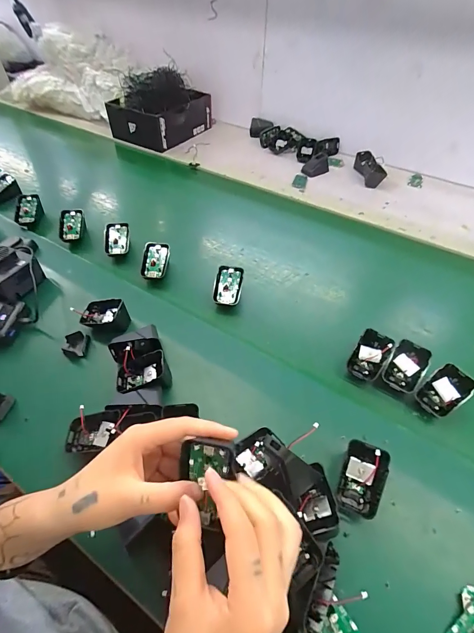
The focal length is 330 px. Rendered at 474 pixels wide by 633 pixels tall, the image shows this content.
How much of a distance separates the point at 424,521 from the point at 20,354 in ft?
1.824

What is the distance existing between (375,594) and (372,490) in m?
0.087

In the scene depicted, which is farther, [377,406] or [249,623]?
[377,406]

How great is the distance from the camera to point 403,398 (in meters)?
0.442

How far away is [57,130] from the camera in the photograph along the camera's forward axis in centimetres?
104.4

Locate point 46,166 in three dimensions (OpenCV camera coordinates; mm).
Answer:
(-682, -536, 1167)

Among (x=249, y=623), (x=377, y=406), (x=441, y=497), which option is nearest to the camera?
(x=249, y=623)

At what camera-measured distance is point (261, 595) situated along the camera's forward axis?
18.7cm

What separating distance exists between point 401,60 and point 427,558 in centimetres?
131.7

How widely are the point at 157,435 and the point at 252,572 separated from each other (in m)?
0.120

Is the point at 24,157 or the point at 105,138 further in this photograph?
the point at 24,157

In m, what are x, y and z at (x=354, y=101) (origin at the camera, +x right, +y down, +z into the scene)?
(0.397, -0.724, 1.101)

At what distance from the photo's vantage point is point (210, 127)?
40.10 inches

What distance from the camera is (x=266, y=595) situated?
0.188m

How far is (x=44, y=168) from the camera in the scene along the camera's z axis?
1.180 meters

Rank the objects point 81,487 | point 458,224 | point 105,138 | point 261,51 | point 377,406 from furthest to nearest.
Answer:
point 105,138 → point 261,51 → point 458,224 → point 377,406 → point 81,487

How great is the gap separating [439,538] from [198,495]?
0.264 meters

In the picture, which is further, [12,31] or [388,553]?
[12,31]

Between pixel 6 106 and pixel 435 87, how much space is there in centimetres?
147.5

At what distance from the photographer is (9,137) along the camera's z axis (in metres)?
1.186

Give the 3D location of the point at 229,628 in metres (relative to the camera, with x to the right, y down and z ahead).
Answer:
(-0.004, 0.175, 0.183)

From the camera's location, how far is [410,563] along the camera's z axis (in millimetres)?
322

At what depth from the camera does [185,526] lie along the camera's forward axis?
0.713ft
